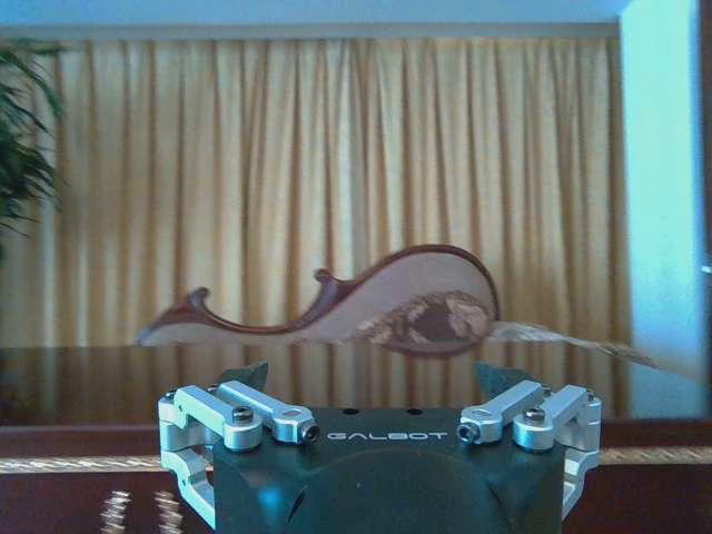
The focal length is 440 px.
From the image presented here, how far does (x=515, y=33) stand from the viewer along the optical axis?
2.573 meters

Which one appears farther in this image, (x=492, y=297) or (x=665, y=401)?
(x=492, y=297)

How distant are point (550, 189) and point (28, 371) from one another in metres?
2.613

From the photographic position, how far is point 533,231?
8.503ft

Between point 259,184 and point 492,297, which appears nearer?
point 492,297

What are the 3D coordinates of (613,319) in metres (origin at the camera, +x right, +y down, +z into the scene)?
(1.546, 0.297, 2.550)

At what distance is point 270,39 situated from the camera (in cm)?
255.7

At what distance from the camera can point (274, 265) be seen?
2.529m

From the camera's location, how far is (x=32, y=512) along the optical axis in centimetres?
38.8

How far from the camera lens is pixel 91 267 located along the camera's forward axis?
2.497 meters

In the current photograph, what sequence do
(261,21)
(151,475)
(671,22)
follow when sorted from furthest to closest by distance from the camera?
(261,21) → (671,22) → (151,475)

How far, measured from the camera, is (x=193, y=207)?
252.9 centimetres

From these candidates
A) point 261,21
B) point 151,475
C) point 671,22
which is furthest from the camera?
point 261,21

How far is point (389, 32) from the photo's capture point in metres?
2.548

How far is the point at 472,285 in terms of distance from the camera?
76.69 inches

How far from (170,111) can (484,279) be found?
2003mm

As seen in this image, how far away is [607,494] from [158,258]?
253.5cm

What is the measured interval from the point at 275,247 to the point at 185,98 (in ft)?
3.364

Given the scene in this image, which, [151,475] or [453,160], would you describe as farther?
[453,160]

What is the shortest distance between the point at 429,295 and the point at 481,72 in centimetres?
160.0

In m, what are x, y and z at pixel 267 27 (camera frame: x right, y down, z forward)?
(-0.476, -1.378, 2.457)

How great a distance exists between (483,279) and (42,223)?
8.026ft

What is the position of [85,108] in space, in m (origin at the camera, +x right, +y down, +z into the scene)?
(-1.554, -0.941, 2.517)
